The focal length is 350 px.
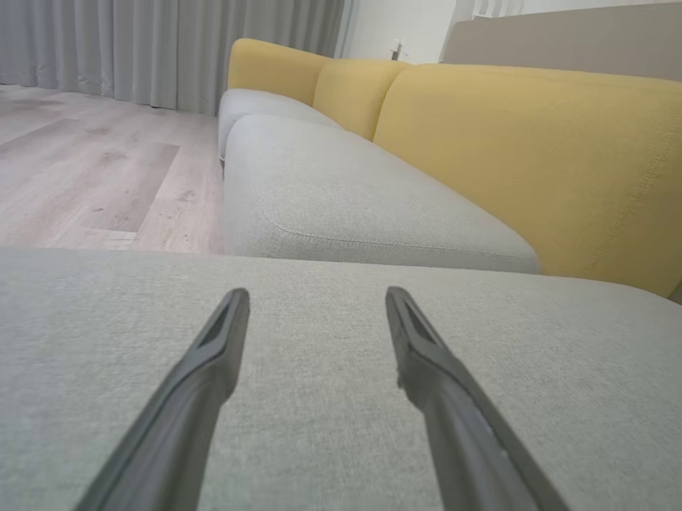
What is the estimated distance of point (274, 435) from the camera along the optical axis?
155 millimetres

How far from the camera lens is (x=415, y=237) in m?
0.57

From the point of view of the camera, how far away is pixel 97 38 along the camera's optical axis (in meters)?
2.65

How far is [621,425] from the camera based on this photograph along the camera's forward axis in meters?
0.22

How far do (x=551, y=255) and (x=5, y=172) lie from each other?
1.73 meters

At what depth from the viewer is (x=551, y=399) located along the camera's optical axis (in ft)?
0.74

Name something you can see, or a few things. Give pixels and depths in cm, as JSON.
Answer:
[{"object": "yellow backrest", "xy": [563, 155], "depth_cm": 71.9}]

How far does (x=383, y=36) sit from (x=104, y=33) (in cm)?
222.1

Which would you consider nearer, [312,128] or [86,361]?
[86,361]

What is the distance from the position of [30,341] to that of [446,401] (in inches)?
8.32

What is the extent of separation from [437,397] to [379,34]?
2710 millimetres

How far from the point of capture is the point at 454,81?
1090mm

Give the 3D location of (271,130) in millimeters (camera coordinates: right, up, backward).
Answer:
(-206, 372, -1034)

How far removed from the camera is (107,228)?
995mm

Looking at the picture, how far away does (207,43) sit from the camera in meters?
2.90

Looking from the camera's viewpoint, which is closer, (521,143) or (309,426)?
(309,426)

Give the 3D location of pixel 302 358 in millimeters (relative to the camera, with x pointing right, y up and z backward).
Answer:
(-23, -62, -204)

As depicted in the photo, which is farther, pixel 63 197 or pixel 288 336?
pixel 63 197
